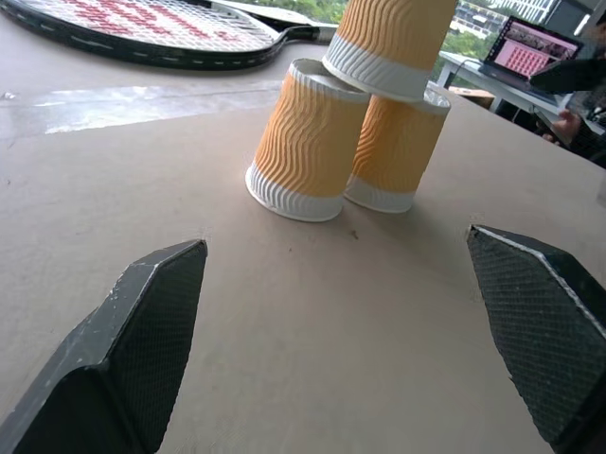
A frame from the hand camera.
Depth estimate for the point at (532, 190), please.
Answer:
41.0 centimetres
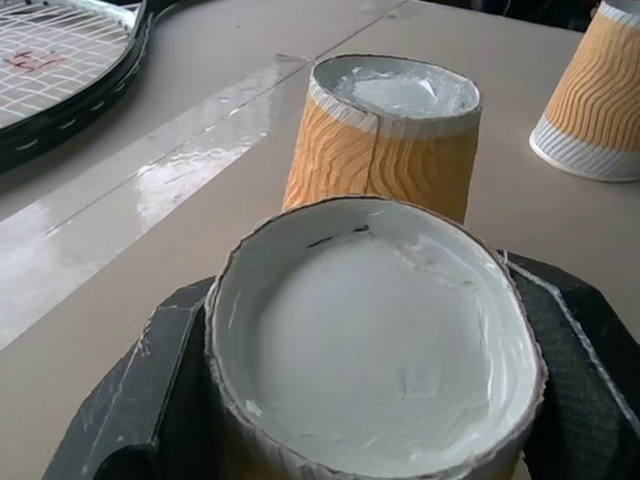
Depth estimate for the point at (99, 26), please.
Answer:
38.0 centimetres
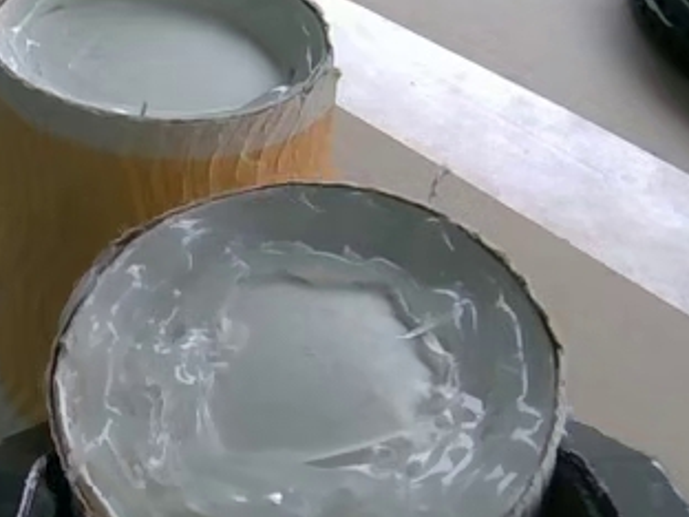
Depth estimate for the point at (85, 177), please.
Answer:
12.0 centimetres
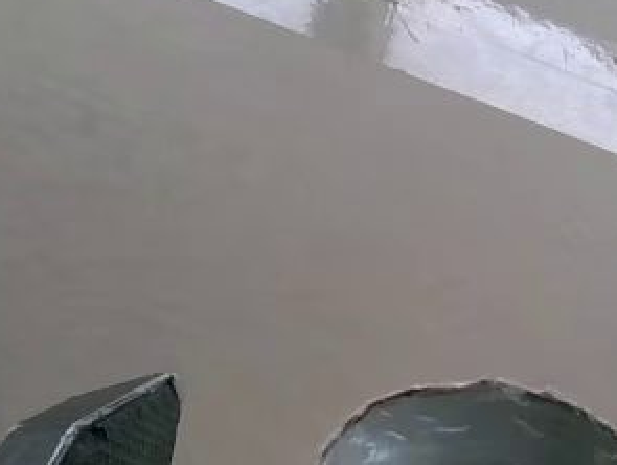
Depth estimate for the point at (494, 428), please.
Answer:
10.1 centimetres
